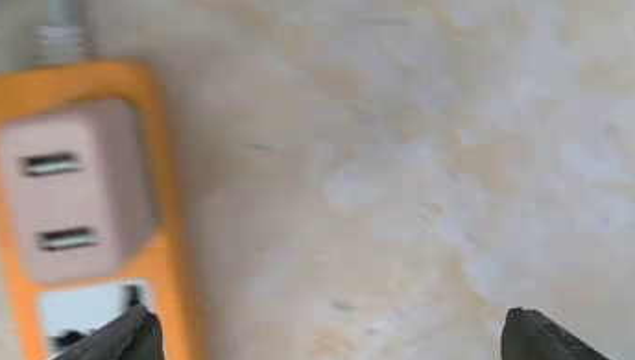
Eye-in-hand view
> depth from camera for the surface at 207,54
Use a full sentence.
From the lens, the surface at 207,54 is about 0.257 meters away.
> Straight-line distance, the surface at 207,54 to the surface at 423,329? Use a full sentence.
As the crow flies, the surface at 207,54 to the surface at 423,329 is 0.117 meters.
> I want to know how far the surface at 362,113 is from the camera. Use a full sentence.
The picture puts the surface at 362,113 at a depth of 0.261 meters.
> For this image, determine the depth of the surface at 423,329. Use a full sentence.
From the look of it, the surface at 423,329 is 0.274 meters from the camera.
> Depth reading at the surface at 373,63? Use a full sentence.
The distance between the camera and the surface at 373,63 comes out to 0.259 meters.
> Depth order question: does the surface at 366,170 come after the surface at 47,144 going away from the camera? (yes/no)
yes
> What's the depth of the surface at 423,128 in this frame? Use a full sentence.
The distance between the lens and the surface at 423,128 is 0.263 meters.
